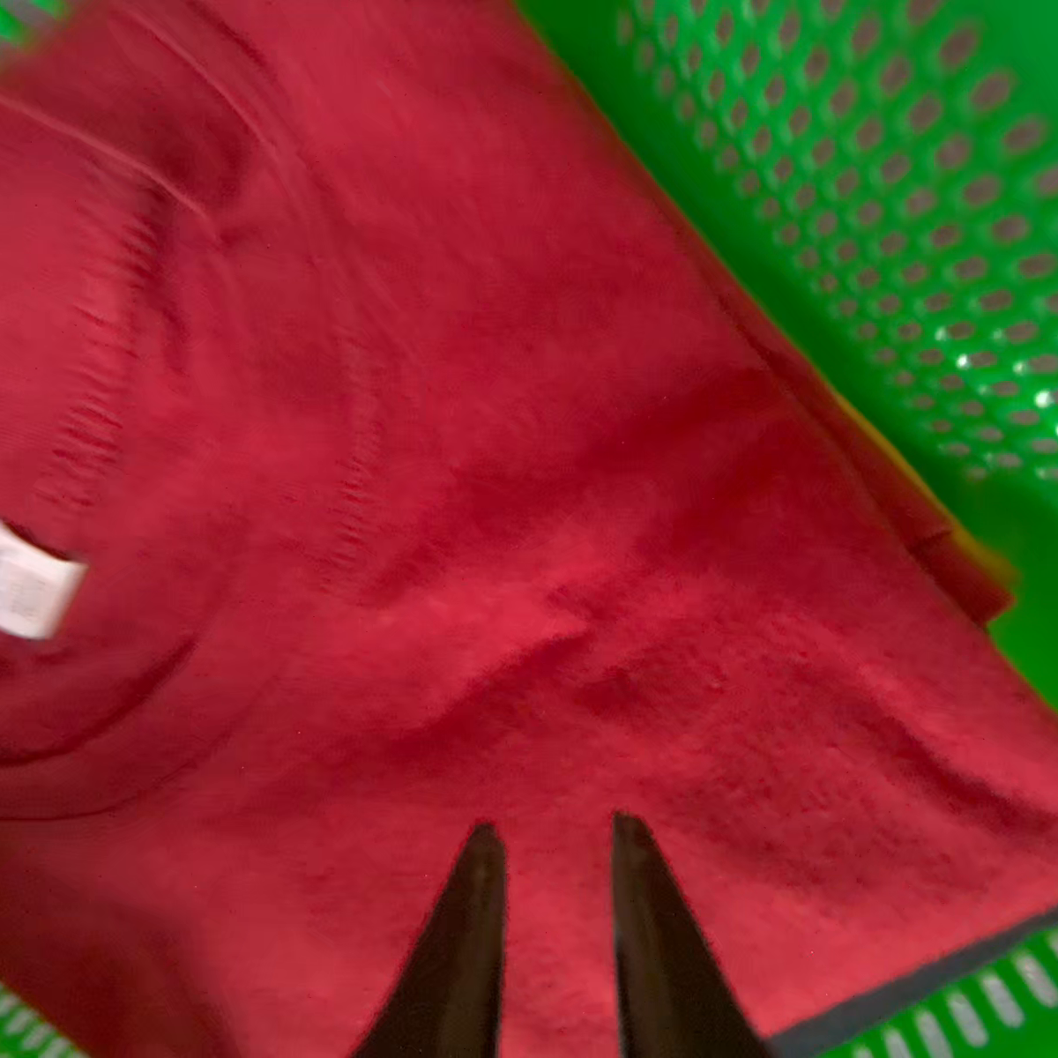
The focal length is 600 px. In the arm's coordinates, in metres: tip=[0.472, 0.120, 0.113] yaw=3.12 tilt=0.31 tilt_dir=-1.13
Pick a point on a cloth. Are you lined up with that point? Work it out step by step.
Cloth: pixel (309, 336)
Where the gripper would land: (582, 708)
Error right in the image ~ -0.062 m
Error up in the image ~ 0.081 m
Image right, in the arm's axes = (cos(yaw), sin(yaw)) = (cos(3.12), sin(3.12)) = (-1.000, 0.022)
Image up, in the arm's axes = (-sin(yaw), cos(yaw)) = (-0.022, -1.000)
Move = error right * image right + error up * image up = -0.062 * (-1.000, 0.022) + 0.081 * (-0.022, -1.000) = (0.060, -0.082) m
New position = tip + move = (0.472, 0.120) + (0.060, -0.082) = (0.532, 0.038) m
Length of the move = sqrt(0.060**2 + (-0.082)**2) = 0.102 m
Lined up (within 0.02 m)? 0.102 >= 0.02, so no
